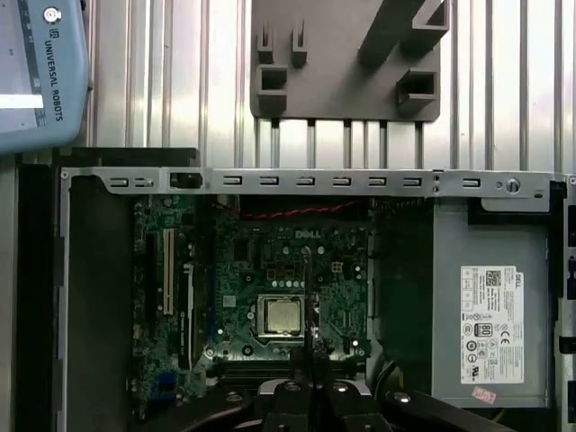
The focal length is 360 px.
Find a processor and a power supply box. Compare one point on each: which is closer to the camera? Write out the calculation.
Processor: at (281, 315), depth ≈ 36.6 cm
Power supply box: at (490, 288), depth ≈ 23.3 cm
Comparison: 23.3 < 36.6
Closer: power supply box
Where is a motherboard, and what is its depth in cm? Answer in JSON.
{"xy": [271, 261], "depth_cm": 37.1}
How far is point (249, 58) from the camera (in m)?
0.388
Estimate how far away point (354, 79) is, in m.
0.385
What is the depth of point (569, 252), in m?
0.224
